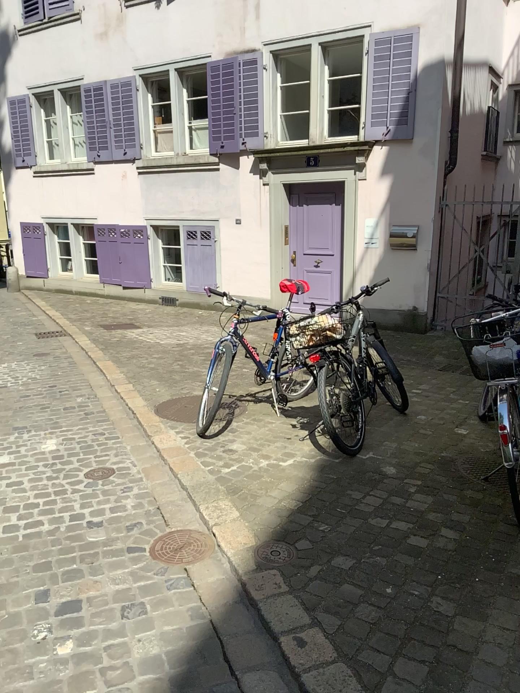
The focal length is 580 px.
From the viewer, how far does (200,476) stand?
3.30 metres

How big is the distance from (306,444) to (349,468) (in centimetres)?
41

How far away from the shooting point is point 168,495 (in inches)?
123

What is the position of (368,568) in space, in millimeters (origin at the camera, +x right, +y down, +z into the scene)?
(446, 931, 2408)

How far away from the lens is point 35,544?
268 centimetres

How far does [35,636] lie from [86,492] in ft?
3.75

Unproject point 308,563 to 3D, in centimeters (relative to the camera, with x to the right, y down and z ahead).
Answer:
(20, 92, 244)

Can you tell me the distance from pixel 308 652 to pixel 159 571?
2.59ft

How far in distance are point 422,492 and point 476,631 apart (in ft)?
3.66

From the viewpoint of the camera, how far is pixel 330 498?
3.03 m

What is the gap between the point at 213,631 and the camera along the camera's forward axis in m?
2.10

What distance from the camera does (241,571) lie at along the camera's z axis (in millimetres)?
2434

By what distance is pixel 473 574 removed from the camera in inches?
94.8

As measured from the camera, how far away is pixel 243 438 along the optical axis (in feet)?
12.6

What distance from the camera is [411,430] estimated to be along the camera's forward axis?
4.16 metres

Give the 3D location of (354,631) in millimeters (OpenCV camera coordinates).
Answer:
(328, 1004, 2031)
